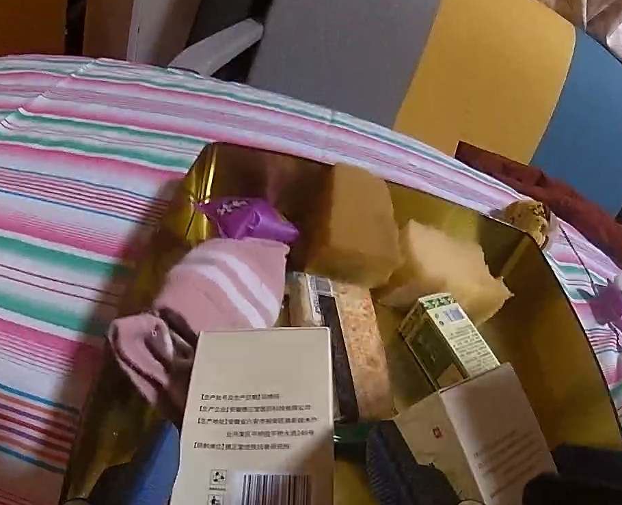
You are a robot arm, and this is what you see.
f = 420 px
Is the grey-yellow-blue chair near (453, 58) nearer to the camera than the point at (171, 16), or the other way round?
The grey-yellow-blue chair near (453, 58) is in front.
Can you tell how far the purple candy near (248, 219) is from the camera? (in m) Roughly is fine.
0.25 metres.
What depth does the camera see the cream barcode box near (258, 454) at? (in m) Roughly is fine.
The cream barcode box near (258, 454) sits about 0.11 metres away.
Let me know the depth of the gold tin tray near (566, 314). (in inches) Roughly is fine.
About 10 inches from the camera.
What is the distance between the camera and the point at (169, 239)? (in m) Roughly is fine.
It's about 0.21 metres away.
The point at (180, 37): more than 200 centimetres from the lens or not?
No
